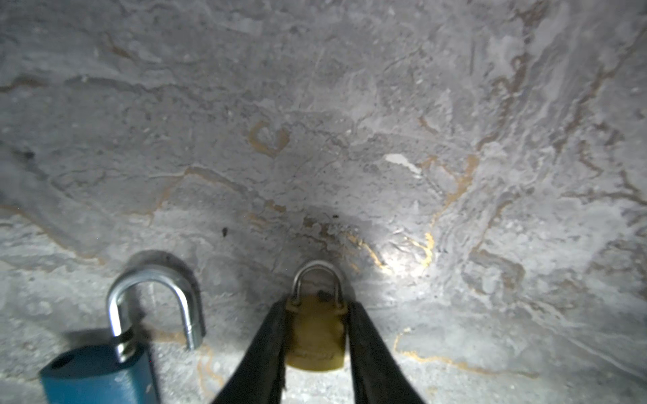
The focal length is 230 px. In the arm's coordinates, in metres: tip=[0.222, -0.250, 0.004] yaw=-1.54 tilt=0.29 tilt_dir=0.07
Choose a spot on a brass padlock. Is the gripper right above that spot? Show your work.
Brass padlock: pixel (315, 348)
Spot straight below the gripper: (316, 319)
Gap right in the picture ≈ 0.000 m
Gap up in the picture ≈ -0.005 m
Picture right, in the arm's axes = (cos(yaw), sin(yaw)) = (cos(-1.54), sin(-1.54)) = (0.031, -1.000)
Picture up, in the arm's axes = (-sin(yaw), cos(yaw)) = (1.000, 0.031)
Move = gap right * picture right + gap up * picture up = 0.000 * (0.031, -1.000) + (-0.005) * (1.000, 0.031) = (-0.005, 0.000) m
Target = tip + move = (0.222, -0.250) + (-0.005, 0.000) = (0.217, -0.250) m
Distance to move = sqrt((-0.005)^2 + 0.000^2) = 0.005 m
Lined up (within 0.02 m)? 0.005 < 0.02, so yes
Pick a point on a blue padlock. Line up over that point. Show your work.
Blue padlock: pixel (97, 373)
Spot straight below the gripper: (316, 319)
Gap right in the picture ≈ -0.083 m
Gap up in the picture ≈ -0.014 m
Picture right, in the arm's axes = (cos(yaw), sin(yaw)) = (cos(-1.54), sin(-1.54)) = (0.031, -1.000)
Picture up, in the arm's axes = (-sin(yaw), cos(yaw)) = (1.000, 0.031)
Move = gap right * picture right + gap up * picture up = -0.083 * (0.031, -1.000) + (-0.014) * (1.000, 0.031) = (-0.017, 0.083) m
Target = tip + move = (0.222, -0.250) + (-0.017, 0.083) = (0.205, -0.167) m
Distance to move = sqrt((-0.017)^2 + 0.083^2) = 0.085 m
Already lined up (within 0.02 m)? 0.085 >= 0.02, so no
